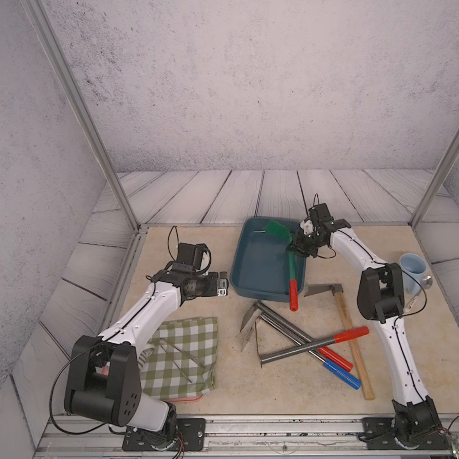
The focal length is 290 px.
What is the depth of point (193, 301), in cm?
101.7
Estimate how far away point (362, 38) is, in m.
0.775
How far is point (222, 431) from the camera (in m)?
0.760
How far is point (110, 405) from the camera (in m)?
0.433
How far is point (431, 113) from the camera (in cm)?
92.0
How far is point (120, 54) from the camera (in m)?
0.798
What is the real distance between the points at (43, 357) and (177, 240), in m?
0.455
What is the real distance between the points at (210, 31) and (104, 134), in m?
0.471
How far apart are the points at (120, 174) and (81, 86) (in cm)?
30.7
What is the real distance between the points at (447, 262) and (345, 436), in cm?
70.0
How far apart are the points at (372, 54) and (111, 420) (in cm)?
100.8
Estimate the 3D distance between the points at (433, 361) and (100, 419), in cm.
87.3
